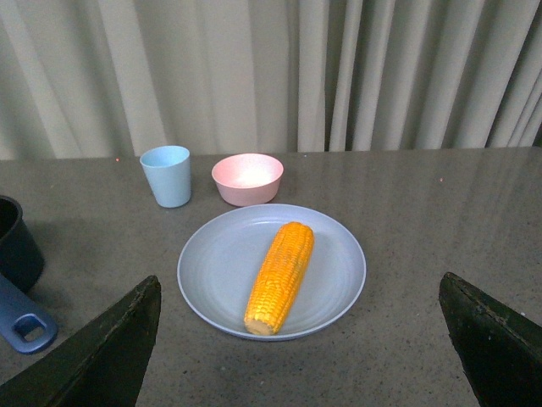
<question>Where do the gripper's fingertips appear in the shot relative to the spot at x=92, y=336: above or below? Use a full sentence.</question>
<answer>In the shot, the gripper's fingertips are above the spot at x=92, y=336.</answer>
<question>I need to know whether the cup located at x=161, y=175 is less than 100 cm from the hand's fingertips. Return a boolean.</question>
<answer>True</answer>
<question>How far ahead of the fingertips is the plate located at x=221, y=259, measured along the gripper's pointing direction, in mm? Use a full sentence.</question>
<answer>The remaining forward travel before the fingers are even with the plate located at x=221, y=259 is 267 mm.</answer>
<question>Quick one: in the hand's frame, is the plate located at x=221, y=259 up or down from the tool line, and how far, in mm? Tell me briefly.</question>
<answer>It's 206 mm down in the gripper's frame.</answer>
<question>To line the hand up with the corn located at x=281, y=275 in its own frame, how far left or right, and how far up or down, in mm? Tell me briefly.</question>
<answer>The gripper should go 2 mm right and 169 mm down.</answer>
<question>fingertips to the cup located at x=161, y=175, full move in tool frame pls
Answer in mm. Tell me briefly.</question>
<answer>Move 174 mm left, 142 mm down and 383 mm forward.</answer>
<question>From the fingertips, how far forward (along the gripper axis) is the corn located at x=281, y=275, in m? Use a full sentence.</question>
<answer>The axial distance from the jaws to the corn located at x=281, y=275 is 0.196 m.</answer>
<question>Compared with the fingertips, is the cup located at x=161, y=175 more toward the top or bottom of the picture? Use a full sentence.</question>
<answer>The cup located at x=161, y=175 is closer to the top edge than the fingertips.</answer>
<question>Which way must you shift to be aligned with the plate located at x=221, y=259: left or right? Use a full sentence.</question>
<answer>With respect to the fingers, the plate located at x=221, y=259 is located on the left.</answer>
